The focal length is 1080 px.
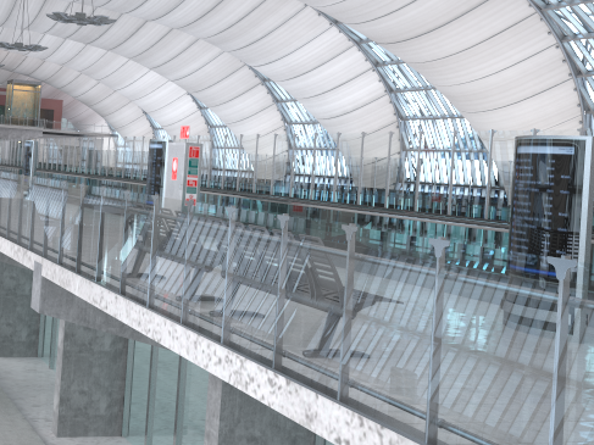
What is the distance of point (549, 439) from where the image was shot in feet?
15.8

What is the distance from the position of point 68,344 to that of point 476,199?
39.8ft

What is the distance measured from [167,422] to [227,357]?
15.0 m

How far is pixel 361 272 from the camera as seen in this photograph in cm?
638

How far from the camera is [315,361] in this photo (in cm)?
687

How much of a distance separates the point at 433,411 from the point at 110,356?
67.2 feet

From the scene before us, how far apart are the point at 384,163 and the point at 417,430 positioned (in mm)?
13217

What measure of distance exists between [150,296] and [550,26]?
47193 millimetres

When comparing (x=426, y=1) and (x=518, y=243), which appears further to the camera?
(x=426, y=1)

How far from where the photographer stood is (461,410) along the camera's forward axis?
5.42 metres

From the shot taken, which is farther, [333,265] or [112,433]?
[112,433]

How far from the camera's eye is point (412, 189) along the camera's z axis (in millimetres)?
17925

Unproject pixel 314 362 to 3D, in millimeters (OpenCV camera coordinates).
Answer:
(100, 874, 6885)

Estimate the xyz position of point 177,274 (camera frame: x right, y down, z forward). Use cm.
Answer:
(-104, 45, 935)

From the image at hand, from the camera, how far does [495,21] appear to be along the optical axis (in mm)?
54253

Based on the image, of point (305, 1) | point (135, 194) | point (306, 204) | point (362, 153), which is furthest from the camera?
point (305, 1)

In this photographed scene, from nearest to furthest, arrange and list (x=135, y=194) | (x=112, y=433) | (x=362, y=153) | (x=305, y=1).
(x=135, y=194), (x=362, y=153), (x=112, y=433), (x=305, y=1)

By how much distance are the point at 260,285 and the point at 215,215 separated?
1.08 metres

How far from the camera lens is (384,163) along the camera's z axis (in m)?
18.8

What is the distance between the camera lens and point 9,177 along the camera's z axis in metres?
17.2

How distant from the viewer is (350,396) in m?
6.44

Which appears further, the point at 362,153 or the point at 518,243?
the point at 362,153

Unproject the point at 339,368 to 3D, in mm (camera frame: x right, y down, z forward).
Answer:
(247, 868, 6575)
